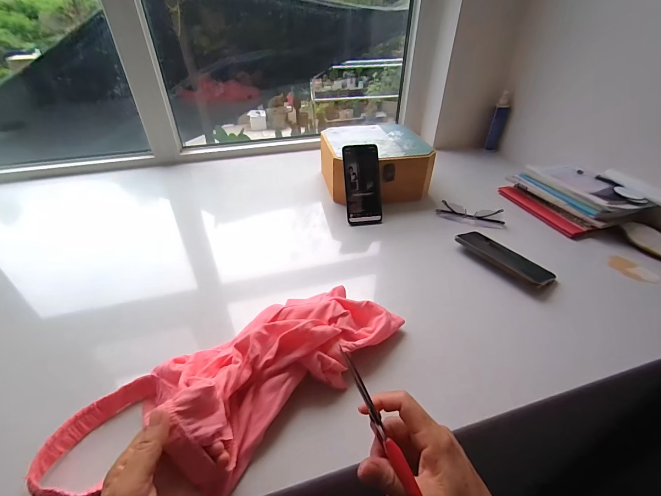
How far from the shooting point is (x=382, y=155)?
0.715 metres

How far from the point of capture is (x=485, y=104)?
1.048m

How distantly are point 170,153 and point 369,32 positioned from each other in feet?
4.399

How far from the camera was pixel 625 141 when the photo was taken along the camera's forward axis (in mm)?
698

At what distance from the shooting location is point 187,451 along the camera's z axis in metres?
0.268

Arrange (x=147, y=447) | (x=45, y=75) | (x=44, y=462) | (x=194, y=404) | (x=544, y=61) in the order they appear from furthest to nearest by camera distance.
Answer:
1. (x=45, y=75)
2. (x=544, y=61)
3. (x=44, y=462)
4. (x=194, y=404)
5. (x=147, y=447)

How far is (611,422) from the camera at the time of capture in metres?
0.787

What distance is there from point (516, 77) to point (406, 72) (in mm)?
321

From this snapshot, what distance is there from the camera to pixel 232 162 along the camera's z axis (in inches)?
64.62

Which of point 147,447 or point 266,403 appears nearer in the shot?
point 147,447

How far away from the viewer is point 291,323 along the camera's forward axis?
1.251 ft

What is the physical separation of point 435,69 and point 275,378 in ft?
3.282

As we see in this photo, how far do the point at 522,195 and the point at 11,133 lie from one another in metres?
1.635

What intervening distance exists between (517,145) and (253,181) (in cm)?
124.1

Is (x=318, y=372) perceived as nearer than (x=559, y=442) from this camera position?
Yes

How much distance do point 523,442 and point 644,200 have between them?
2.547ft

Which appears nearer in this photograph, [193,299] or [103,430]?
[103,430]

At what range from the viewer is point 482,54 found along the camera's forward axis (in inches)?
40.06

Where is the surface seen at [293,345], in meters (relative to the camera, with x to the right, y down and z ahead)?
(-0.042, 0.113, 0.369)

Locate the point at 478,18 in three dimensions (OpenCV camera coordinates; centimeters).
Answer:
(46.2, -71.4, 99.2)

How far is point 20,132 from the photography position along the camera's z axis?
112.0 centimetres

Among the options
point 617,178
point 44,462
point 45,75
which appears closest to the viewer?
point 44,462

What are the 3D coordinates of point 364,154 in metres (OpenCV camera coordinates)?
(0.072, -0.197, 0.670)
